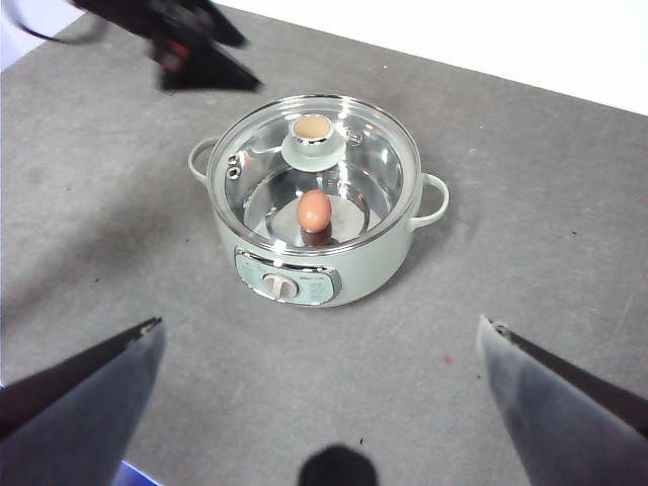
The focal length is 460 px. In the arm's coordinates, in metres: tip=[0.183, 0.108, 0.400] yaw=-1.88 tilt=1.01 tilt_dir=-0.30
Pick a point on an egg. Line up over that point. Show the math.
Egg: at (315, 210)
Going straight down, the gripper lands: below the image
Gap right in the image ≈ -0.020 m
Gap up in the image ≈ 0.296 m
Image right, in the arm's axes = (cos(yaw), sin(yaw)) = (cos(-1.88), sin(-1.88)) = (-0.304, -0.953)
Image up, in the arm's axes = (-sin(yaw), cos(yaw)) = (0.953, -0.304)
Move = gap right · image right + gap up · image up = -0.020 · (-0.304, -0.953) + 0.296 · (0.953, -0.304) = (0.288, -0.071) m
Goal = tip + move = (0.183, 0.108) + (0.288, -0.071) = (0.471, 0.037) m
Length of the move = √(0.288² + (-0.071)²) = 0.297 m
Lined up before moving (within 0.02 m)? 0.297 ≥ 0.02, so no
